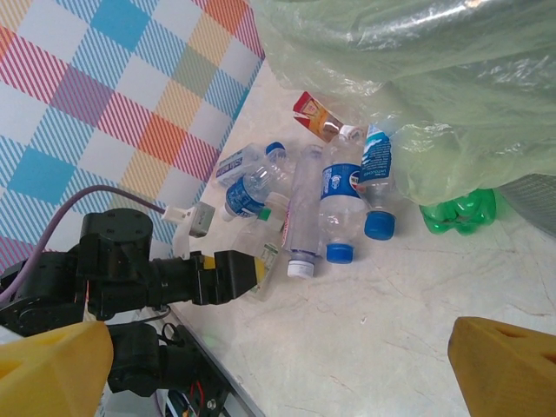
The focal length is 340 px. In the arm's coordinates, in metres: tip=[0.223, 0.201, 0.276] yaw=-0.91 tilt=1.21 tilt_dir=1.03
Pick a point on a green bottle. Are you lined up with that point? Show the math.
Green bottle: pixel (455, 213)
Where the gripper would land if lowered vertically: (530, 401)
Error right in the picture ≈ 0.006 m (measured in the arm's xy plane; from this camera angle, the point appears left of the landing spot)
Error up in the picture ≈ 0.140 m
Picture right, in the arm's axes = (cos(yaw), sin(yaw)) = (cos(-0.91), sin(-0.91)) = (0.614, -0.790)
Picture up, in the arm's axes = (-sin(yaw), cos(yaw)) = (0.790, 0.614)
Move = error right × picture right + error up × picture up = 0.006 × (0.614, -0.790) + 0.140 × (0.790, 0.614) = (0.114, 0.081) m
New position = tip + move = (0.223, 0.201) + (0.114, 0.081) = (0.337, 0.282) m
Distance to move = √(0.114² + 0.081²) = 0.140 m
Lined up (within 0.02 m)? 0.140 ≥ 0.02, so no
